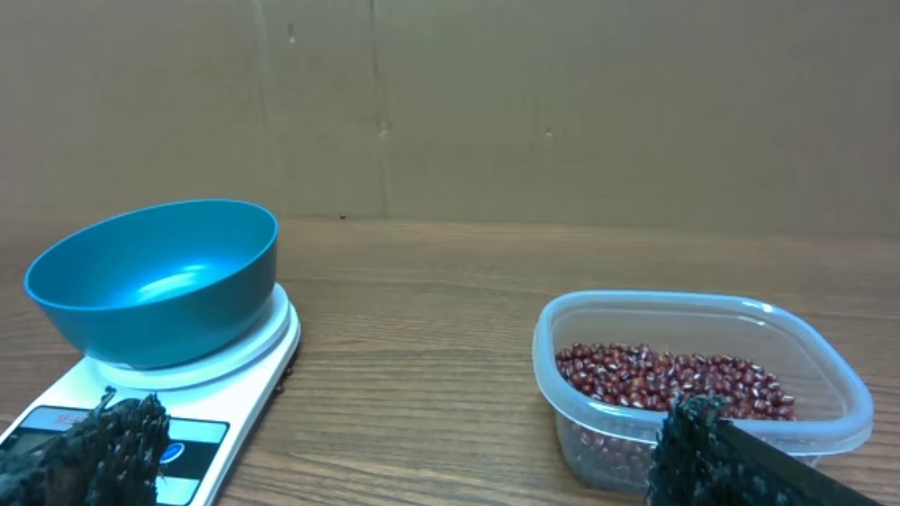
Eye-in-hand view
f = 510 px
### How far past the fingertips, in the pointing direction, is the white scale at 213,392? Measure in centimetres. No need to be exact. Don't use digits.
Twenty centimetres.

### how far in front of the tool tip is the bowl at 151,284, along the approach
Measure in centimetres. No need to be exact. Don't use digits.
Thirty centimetres.

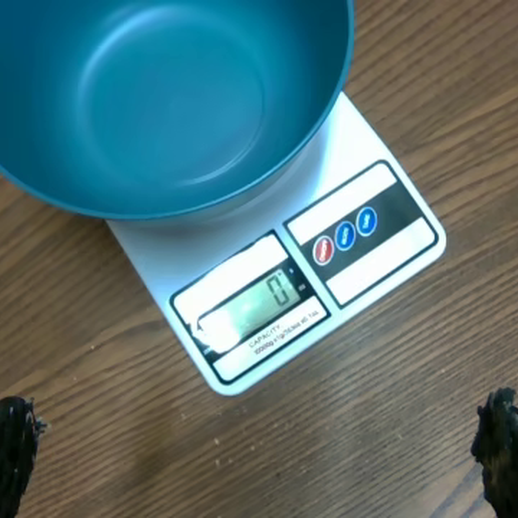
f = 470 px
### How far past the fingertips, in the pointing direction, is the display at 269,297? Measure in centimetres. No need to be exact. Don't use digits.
Fourteen centimetres.

